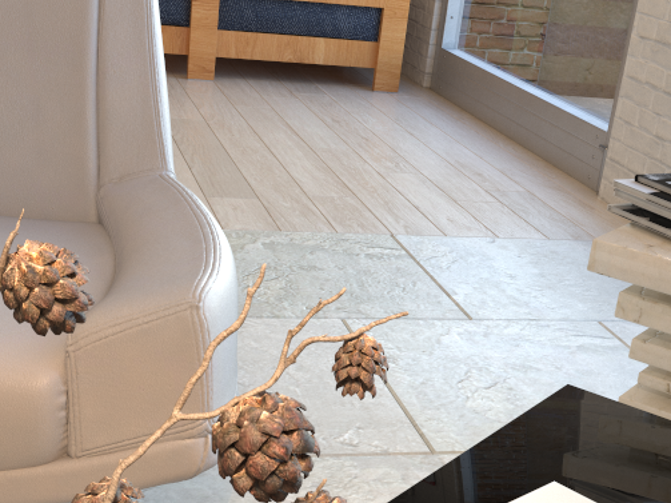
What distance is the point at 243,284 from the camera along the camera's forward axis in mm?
3016

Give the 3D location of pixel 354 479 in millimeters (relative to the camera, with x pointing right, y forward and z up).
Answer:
(34, 2090, -416)

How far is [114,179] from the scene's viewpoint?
1.99m

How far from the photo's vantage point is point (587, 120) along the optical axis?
14.9ft

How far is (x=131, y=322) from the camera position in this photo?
1.40m

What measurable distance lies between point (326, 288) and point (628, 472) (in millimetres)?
1638

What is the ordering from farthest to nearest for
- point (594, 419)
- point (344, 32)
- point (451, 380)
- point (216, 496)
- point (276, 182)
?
point (344, 32)
point (276, 182)
point (451, 380)
point (216, 496)
point (594, 419)

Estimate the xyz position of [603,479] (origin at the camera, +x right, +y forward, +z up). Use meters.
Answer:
(0.34, 1.46, -0.29)

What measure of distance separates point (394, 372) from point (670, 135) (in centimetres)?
175

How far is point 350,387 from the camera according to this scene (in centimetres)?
48

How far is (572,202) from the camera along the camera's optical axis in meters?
4.24

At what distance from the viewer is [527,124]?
503 centimetres

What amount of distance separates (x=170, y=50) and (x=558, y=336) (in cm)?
327

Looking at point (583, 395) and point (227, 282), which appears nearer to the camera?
point (227, 282)

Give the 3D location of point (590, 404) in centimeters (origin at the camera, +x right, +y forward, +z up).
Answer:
(37, 168, -22)

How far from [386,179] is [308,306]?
55.5 inches

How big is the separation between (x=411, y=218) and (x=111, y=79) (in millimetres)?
1914

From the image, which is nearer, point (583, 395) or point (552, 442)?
point (552, 442)

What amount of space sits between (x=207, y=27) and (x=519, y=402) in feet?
11.7

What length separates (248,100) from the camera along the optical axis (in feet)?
17.6

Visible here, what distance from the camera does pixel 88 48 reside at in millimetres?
1999

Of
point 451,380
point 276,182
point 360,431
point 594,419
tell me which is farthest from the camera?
point 276,182

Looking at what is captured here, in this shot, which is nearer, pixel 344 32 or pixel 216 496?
pixel 216 496
